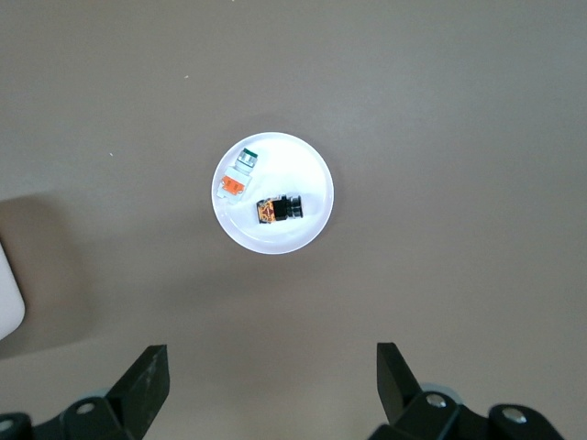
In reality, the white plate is 18 cm wide.
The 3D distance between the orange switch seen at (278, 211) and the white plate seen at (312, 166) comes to 9 cm.
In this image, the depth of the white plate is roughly 54 cm.
